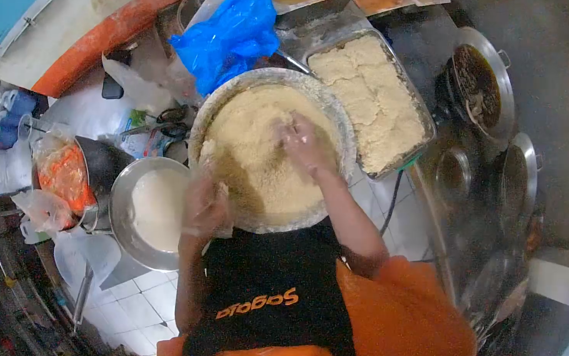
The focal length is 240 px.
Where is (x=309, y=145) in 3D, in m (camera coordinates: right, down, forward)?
(0.046, -0.057, 0.420)

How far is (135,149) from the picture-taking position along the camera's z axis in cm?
53.4

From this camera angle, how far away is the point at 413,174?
3.019 feet

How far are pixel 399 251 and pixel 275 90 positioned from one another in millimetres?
1637

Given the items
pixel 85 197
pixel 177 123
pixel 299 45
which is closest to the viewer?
pixel 85 197

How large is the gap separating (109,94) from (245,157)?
472mm

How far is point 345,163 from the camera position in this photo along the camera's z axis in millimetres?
498

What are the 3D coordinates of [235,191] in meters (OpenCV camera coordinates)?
(-0.104, 0.030, 0.495)

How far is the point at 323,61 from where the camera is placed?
0.54m

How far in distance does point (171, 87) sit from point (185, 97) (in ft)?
0.17

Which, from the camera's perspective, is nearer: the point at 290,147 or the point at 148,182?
the point at 290,147

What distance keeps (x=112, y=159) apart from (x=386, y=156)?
28.75 inches

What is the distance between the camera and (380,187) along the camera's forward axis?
155.8 centimetres

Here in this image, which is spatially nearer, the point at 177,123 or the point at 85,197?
the point at 85,197

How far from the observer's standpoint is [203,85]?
462 mm

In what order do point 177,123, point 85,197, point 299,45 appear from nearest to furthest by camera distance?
point 85,197 → point 177,123 → point 299,45

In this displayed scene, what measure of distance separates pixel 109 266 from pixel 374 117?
83.2 cm

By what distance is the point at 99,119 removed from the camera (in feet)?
1.79

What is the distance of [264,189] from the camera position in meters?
0.51

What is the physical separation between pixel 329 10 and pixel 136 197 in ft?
2.65

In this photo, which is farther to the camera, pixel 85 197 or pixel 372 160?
pixel 372 160

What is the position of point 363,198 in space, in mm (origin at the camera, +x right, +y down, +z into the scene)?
(552, 153, 1597)

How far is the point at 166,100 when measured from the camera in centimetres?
51.2
